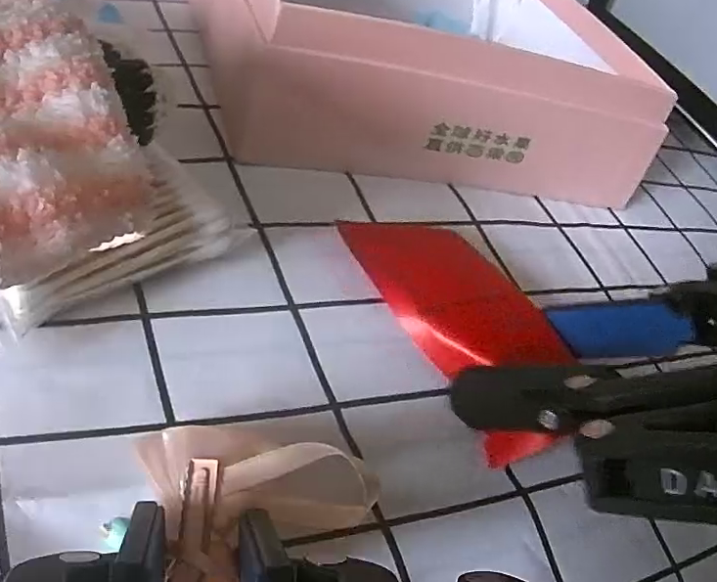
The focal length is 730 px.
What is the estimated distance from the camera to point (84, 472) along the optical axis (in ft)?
0.54

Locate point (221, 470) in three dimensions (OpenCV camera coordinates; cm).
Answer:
(-2.9, 3.9, 15.3)

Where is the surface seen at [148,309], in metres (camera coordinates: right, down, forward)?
(-0.062, 0.005, 0.210)

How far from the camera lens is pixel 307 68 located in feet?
0.83

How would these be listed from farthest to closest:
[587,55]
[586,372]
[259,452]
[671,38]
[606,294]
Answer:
[671,38], [587,55], [606,294], [586,372], [259,452]

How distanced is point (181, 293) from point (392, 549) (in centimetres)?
9.9

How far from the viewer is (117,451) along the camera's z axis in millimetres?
173

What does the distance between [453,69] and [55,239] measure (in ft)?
0.63

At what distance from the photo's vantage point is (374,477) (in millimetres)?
191

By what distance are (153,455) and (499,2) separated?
1.223 ft

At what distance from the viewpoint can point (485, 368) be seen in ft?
0.67

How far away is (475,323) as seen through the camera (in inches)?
8.86

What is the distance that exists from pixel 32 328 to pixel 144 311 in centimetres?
3.4

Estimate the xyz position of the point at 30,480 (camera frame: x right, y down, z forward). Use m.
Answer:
(-0.078, 0.046, 0.159)

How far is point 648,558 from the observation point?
0.21 metres

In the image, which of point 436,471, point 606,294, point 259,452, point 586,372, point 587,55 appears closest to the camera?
point 259,452

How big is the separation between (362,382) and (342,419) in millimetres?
16

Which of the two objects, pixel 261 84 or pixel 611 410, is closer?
pixel 611 410

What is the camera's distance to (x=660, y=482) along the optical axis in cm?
14.1

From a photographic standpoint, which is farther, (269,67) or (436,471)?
(269,67)

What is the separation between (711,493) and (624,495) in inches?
0.82

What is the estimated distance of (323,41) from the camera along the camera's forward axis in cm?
24.7

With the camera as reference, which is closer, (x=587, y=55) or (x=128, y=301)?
(x=128, y=301)
